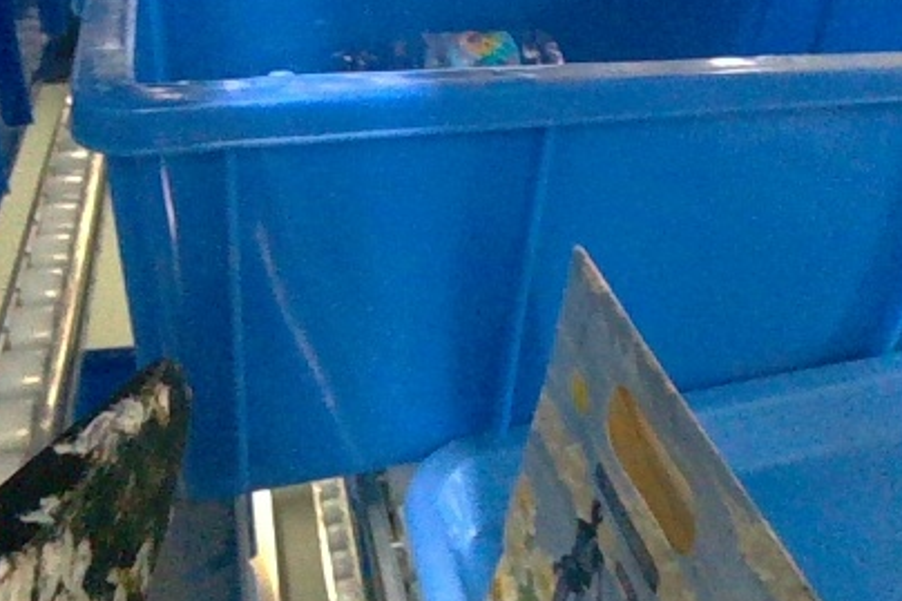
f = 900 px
Query: Relative to my gripper, is the flowered bag at [641, 582] on the left or the right? Tell me briefly.
Result: right
Query: Advance the TCP 0.03 meters along its approach direction: would it remain short of the flowered bag at [641, 582]? True or false?
Result: true
